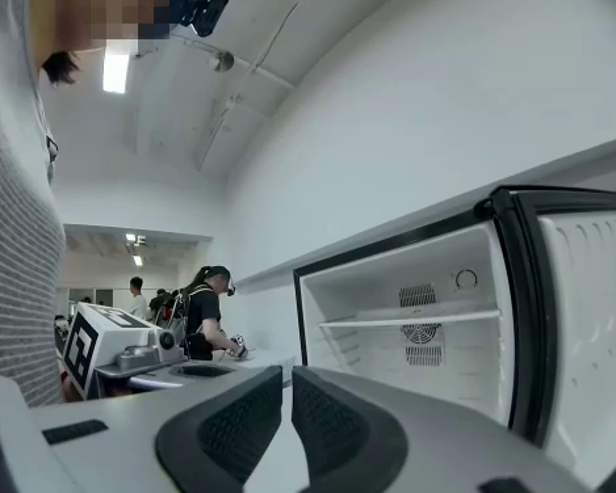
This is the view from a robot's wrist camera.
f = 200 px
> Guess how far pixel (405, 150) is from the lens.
94 centimeters
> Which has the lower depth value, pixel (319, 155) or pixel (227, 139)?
pixel (319, 155)
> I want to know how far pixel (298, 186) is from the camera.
149 centimeters
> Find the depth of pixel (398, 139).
96 centimeters
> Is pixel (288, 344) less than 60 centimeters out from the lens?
no
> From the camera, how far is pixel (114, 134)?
158 centimeters
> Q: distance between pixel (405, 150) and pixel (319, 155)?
60 centimeters
